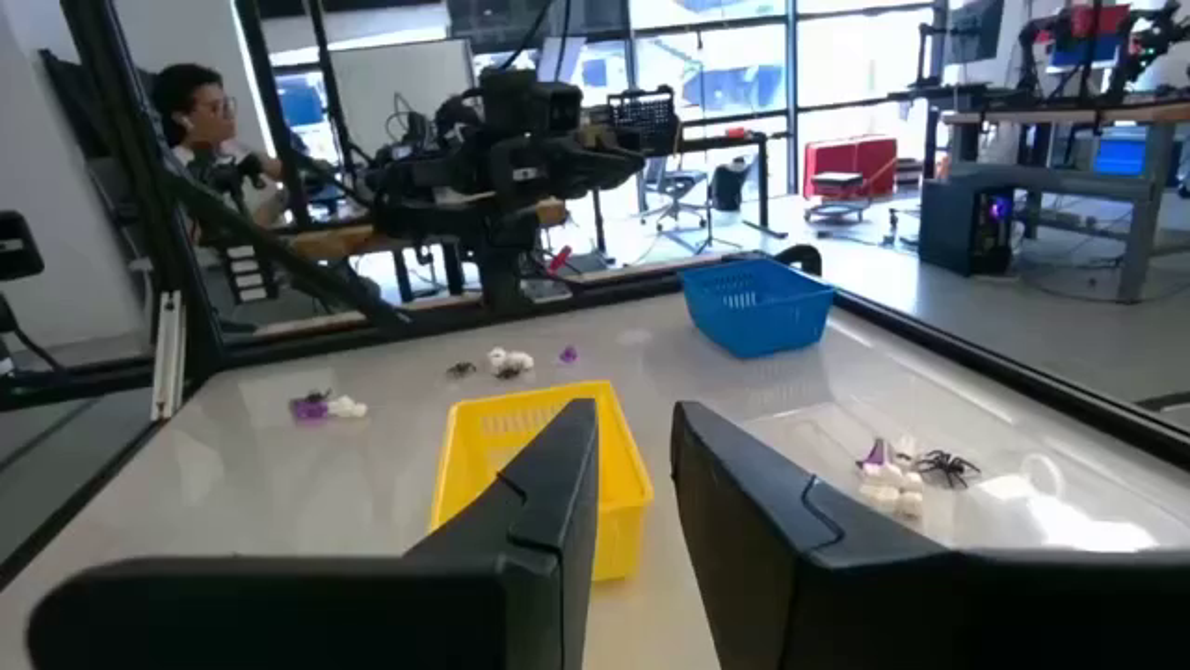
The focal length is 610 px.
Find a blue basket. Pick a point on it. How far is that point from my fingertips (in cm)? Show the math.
Where the fingertips would meet: at (651, 434), depth ≈ 10.9 cm
Blue basket: at (757, 306), depth ≈ 55.3 cm
Ahead = object depth - fingertip depth = 55.3 - 10.9 = 44.4 cm
Right of the fingertips ≈ 14.0 cm
Down from the fingertips ≈ -4.2 cm
Total distance = sqrt(ahead^2 + right^2 + down^2) = sqrt(44.4^2 + 14.0^2 + (-4.2)^2) = 46.7 cm
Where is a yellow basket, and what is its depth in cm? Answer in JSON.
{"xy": [493, 425], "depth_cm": 42.4}
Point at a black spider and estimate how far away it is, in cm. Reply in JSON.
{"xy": [939, 462], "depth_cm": 38.2}
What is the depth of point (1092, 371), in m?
2.070
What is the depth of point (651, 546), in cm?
33.9
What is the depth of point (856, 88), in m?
3.959
